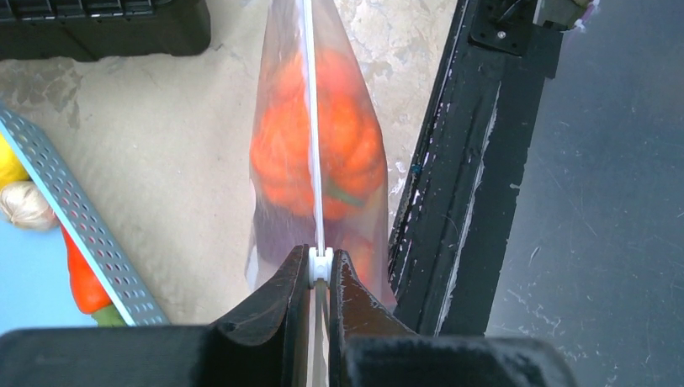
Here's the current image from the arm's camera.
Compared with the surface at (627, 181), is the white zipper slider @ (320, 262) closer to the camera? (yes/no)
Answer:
Yes
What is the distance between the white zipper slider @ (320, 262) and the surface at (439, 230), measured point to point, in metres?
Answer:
The distance is about 0.294m.
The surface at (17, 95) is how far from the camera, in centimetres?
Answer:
About 39.8cm from the camera.
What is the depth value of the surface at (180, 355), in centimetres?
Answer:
Maybe 3.1cm.
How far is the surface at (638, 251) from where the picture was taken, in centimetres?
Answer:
Depth: 39.8cm.
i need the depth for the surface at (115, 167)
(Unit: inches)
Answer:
Estimated at 15.4in.
